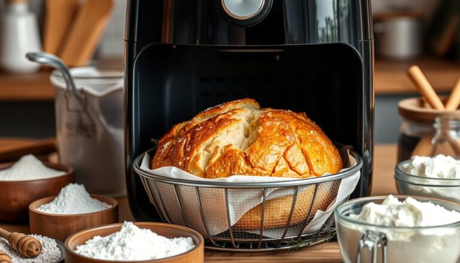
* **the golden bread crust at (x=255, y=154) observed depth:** 100.9cm
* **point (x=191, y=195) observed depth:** 100.0cm
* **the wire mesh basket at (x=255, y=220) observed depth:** 101.6cm
